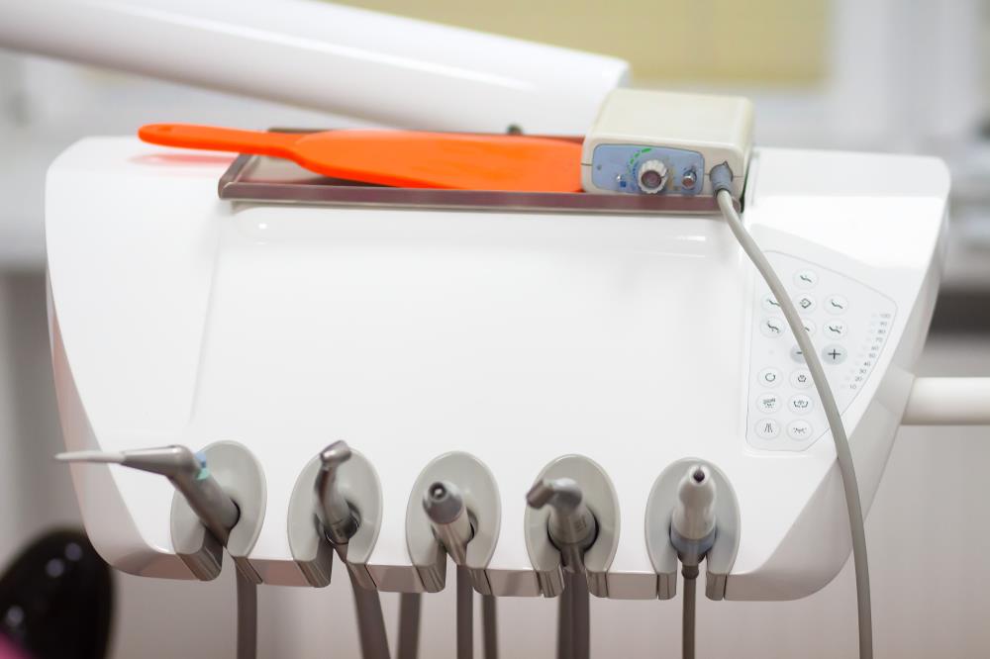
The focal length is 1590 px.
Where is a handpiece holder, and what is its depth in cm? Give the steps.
Location: (662, 530)
Endpoints: (685, 458), (709, 599)
Size in pixels = √((709 − 685)² + (599 − 458)²) = 143 px
True size ≈ 8.2 cm
Distance = focal length × true size / size in pixels = 1590 × 8.2 / 143 = 91.2 cm
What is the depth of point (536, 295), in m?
0.97
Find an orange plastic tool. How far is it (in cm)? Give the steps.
Location: (402, 156)
Endpoints: (138, 133), (580, 168)
Size in pixels = √((580 − 138)² + (168 − 133)²) = 443 px
True size ≈ 29.5 cm
Distance = focal length × true size / size in pixels = 1590 × 29.5 / 443 = 105.9 cm
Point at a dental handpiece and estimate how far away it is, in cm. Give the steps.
Location: (180, 478)
Endpoints: (57, 454), (240, 514)
Size in pixels = √((240 − 57)² + (514 − 454)²) = 193 px
True size ≈ 10.8 cm
Distance = focal length × true size / size in pixels = 1590 × 10.8 / 193 = 89.0 cm
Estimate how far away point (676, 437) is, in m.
0.93
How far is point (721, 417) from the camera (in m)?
0.93
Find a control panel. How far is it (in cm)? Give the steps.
Location: (834, 339)
Endpoints: (768, 448), (843, 276)
Size in pixels = √((843 − 768)² + (448 − 276)²) = 188 px
True size ≈ 11.2 cm
Distance = focal length × true size / size in pixels = 1590 × 11.2 / 188 = 94.7 cm
